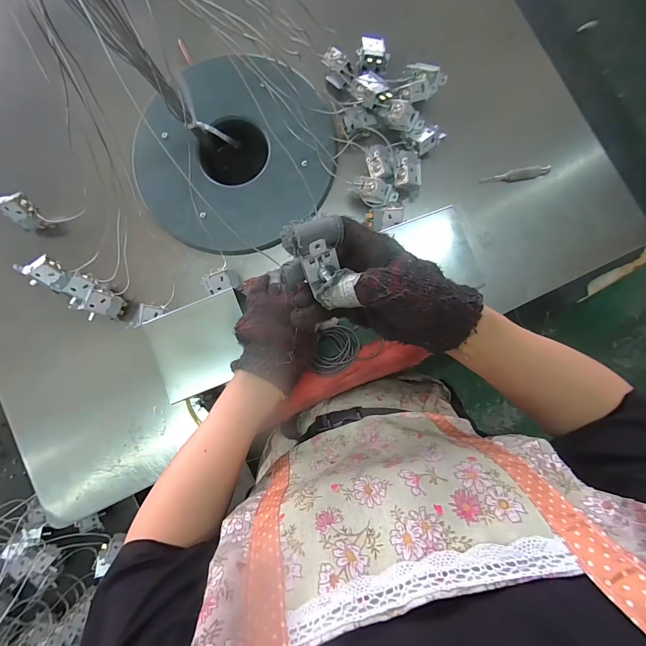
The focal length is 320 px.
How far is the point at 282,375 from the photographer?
345mm

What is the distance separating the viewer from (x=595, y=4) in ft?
2.459

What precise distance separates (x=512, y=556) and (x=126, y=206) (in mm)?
578

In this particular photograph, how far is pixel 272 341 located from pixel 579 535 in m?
0.274

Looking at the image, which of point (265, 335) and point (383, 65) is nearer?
point (265, 335)

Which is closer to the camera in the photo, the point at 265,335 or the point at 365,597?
the point at 365,597

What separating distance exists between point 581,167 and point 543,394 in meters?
0.409

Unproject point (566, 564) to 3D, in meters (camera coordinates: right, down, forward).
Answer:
(0.130, 0.130, 0.179)

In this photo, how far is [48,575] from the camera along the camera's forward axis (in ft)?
1.930

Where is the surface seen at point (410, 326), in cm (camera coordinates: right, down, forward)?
(7.1, 0.3, 27.2)

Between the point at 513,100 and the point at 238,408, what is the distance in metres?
0.674

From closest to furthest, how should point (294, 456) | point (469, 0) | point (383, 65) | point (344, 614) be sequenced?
point (344, 614)
point (294, 456)
point (383, 65)
point (469, 0)

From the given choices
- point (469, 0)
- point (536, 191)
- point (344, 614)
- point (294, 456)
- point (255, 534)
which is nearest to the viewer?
point (344, 614)

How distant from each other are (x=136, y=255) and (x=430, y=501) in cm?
51.6

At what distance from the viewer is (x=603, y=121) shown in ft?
2.561

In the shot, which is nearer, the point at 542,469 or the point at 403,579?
the point at 403,579

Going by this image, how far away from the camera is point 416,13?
695mm

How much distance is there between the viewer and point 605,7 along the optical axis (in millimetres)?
742

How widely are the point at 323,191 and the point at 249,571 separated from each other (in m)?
0.472

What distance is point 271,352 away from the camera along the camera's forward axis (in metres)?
0.347

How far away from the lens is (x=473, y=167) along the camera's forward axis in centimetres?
67.1

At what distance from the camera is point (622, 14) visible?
2.388 ft

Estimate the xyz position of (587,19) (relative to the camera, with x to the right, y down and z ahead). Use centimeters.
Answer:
(59.0, -68.0, 76.3)
